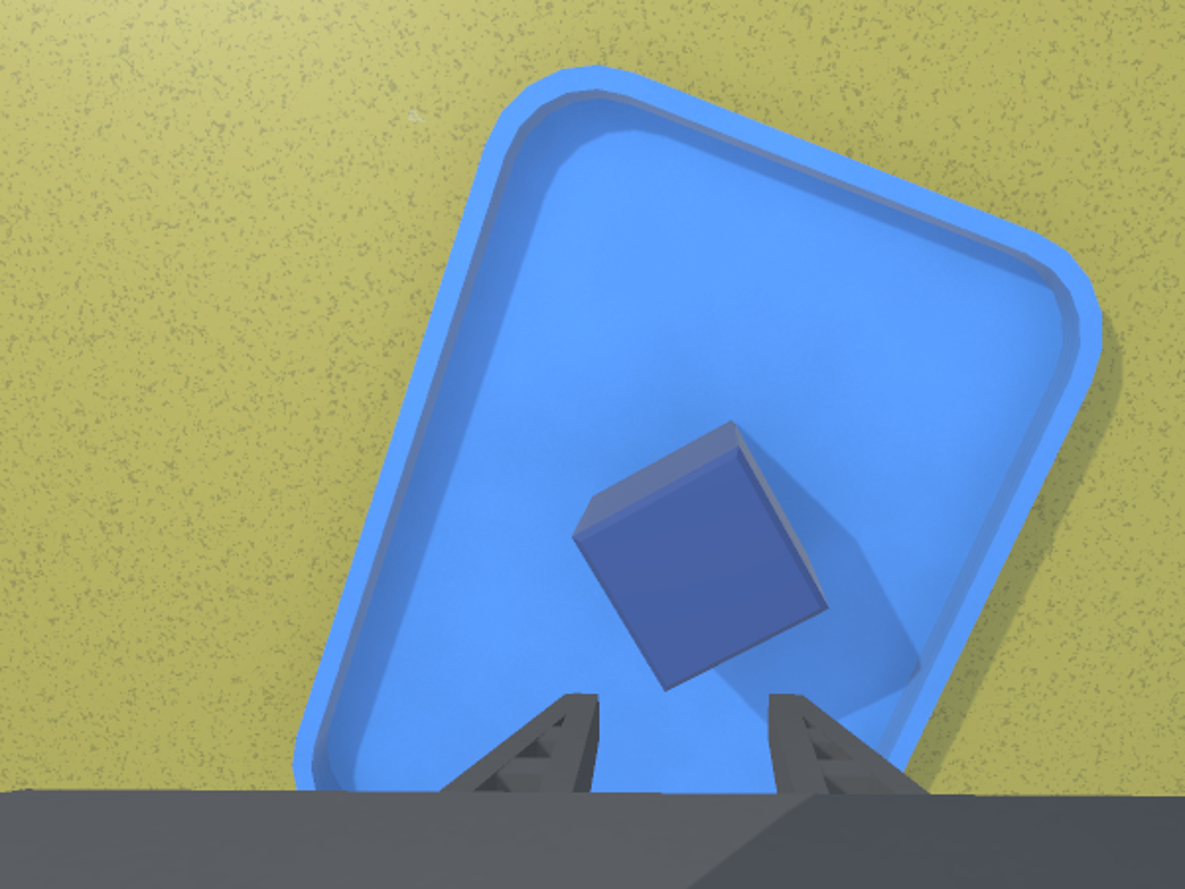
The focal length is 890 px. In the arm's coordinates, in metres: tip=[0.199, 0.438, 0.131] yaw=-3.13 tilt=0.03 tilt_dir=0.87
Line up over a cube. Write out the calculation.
Cube: at (698, 556)
Where the gripper would land: (689, 560)
Gap right in the picture ≈ 0.002 m
Gap up in the picture ≈ 0.001 m
Picture right, in the arm's axes = (cos(yaw), sin(yaw)) = (cos(-3.13), sin(-3.13)) = (-1.000, -0.012)
Picture up, in the arm's axes = (-sin(yaw), cos(yaw)) = (0.012, -1.000)
Move = gap right · picture right + gap up · picture up = 0.002 · (-1.000, -0.012) + 0.001 · (0.012, -1.000) = (-0.002, -0.001) m
New position = tip + move = (0.199, 0.438) + (-0.002, -0.001) = (0.197, 0.437) m
Distance to move = √((-0.002)² + (-0.001)²) = 0.002 m
Already lined up (within 0.02 m)? 0.002 < 0.02, so yes
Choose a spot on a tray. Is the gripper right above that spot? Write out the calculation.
Tray: at (641, 345)
Where the gripper would land: (689, 560)
Gap right in the picture ≈ -0.012 m
Gap up in the picture ≈ 0.039 m
Picture right, in the arm's axes = (cos(yaw), sin(yaw)) = (cos(-3.13), sin(-3.13)) = (-1.000, -0.012)
Picture up, in the arm's axes = (-sin(yaw), cos(yaw)) = (0.012, -1.000)
Move = gap right · picture right + gap up · picture up = -0.012 · (-1.000, -0.012) + 0.039 · (0.012, -1.000) = (0.012, -0.039) m
New position = tip + move = (0.199, 0.438) + (0.012, -0.039) = (0.211, 0.399) m
Distance to move = √(0.012² + (-0.039)²) = 0.041 m
Lined up (within 0.02 m)? 0.041 ≥ 0.02, so no
